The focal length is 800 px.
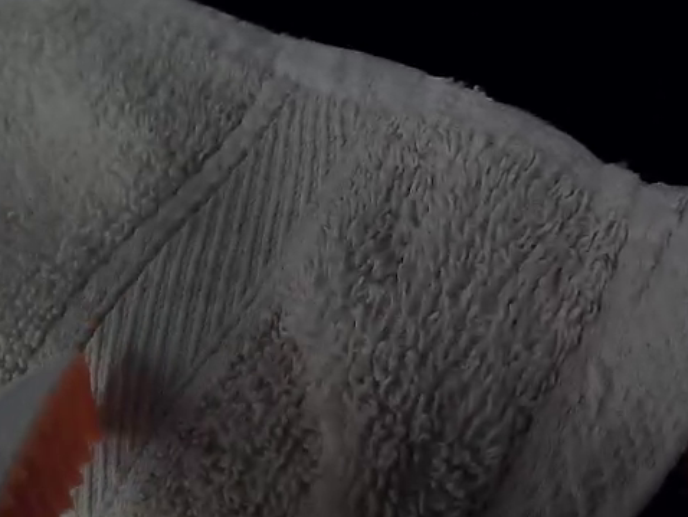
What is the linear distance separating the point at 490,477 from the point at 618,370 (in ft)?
0.072

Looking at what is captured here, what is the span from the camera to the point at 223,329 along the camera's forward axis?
4.76 inches

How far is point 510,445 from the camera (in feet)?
0.327

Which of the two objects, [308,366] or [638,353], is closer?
[638,353]

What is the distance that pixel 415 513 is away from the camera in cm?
10.3

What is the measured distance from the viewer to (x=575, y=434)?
0.311ft

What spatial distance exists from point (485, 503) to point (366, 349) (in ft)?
0.089

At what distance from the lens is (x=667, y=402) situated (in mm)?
89

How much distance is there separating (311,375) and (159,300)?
0.099ft

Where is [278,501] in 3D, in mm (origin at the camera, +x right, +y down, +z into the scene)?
(-10, 35, 111)

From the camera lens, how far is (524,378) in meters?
0.101

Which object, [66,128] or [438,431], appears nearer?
[438,431]

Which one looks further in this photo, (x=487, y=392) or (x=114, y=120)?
(x=114, y=120)

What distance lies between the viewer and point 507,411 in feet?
0.330

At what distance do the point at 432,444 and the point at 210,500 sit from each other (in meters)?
0.035

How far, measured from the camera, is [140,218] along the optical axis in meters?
0.131

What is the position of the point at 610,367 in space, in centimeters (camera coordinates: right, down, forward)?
(3.3, 1.4, 9.4)
